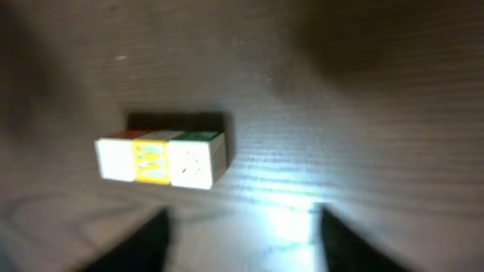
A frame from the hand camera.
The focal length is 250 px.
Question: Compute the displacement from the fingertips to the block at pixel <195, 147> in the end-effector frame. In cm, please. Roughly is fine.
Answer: 3cm left, 0cm up and 6cm forward.

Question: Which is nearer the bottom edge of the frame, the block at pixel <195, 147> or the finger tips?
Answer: The finger tips.

